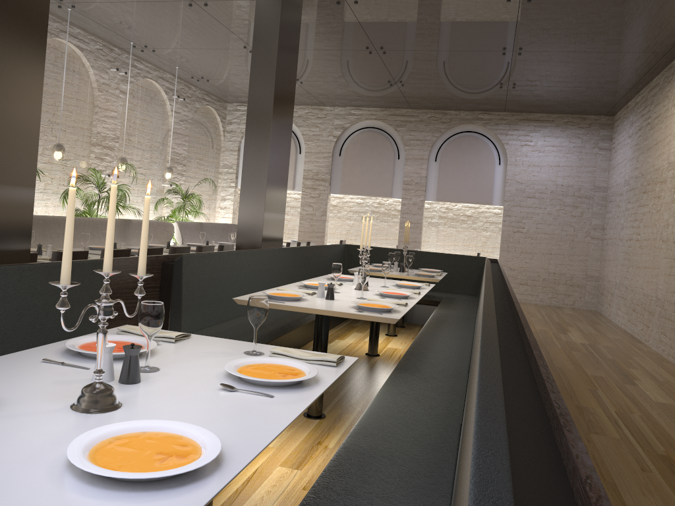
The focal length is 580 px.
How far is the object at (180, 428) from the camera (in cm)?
127.5
